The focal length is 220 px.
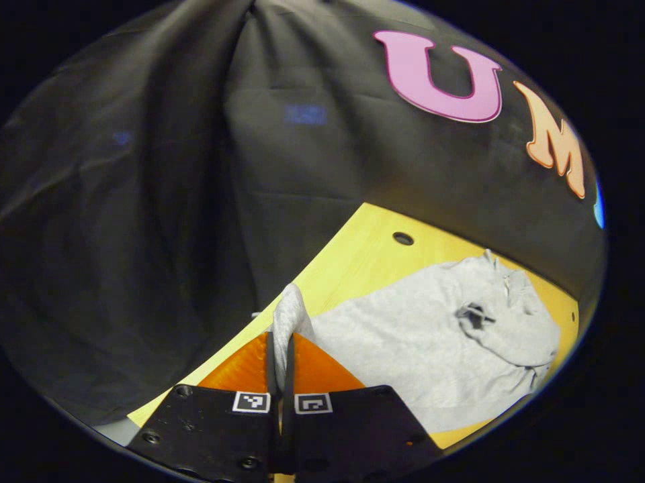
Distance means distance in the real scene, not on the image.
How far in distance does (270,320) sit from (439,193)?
520mm

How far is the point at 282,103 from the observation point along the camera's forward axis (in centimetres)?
44.8

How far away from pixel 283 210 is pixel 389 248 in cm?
36.0

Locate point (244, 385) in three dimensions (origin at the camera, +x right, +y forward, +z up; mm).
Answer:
(-31, 71, -74)

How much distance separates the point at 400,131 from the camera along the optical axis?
17.34 inches

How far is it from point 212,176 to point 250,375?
1.839 feet

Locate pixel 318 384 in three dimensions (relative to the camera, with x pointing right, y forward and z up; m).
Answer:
(0.002, 0.079, -0.075)

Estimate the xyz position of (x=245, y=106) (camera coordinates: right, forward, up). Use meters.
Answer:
(-0.186, 0.445, 0.419)

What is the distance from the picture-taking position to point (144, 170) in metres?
0.264

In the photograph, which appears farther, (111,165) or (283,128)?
(283,128)

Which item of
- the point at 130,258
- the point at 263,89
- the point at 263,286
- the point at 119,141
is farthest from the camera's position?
the point at 263,286

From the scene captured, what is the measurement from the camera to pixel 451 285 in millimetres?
320

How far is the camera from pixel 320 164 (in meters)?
0.549

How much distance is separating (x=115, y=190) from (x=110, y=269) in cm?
17.1

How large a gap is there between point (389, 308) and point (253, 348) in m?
0.219

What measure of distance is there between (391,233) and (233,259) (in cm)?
54.4

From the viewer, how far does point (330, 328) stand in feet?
0.813

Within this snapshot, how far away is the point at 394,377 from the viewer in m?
0.191

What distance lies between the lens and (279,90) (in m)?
0.423

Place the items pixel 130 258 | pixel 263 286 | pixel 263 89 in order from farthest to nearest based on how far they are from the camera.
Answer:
pixel 263 286
pixel 263 89
pixel 130 258

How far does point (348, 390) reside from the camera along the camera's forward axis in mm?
69

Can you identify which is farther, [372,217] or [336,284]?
[372,217]

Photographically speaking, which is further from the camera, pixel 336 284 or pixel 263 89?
pixel 263 89
